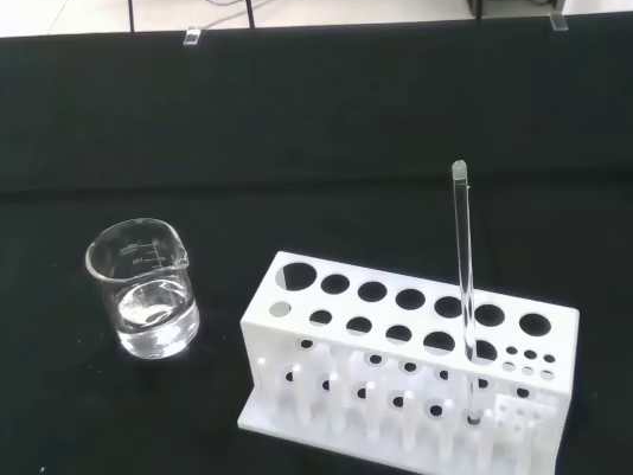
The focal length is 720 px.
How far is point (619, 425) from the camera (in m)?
0.537
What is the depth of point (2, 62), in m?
0.941
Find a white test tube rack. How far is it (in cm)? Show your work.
Pixel: (349, 386)
Edge pixels: (246, 342), (568, 404)
Apparent size = √((568 − 246)² + (404 − 342)²) = 328 px
Real size ≈ 22.5 cm
Distance = focal length × real size ÷ apparent size = 720 × 22.5 ÷ 328 = 49.4 cm
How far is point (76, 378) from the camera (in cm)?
57.8
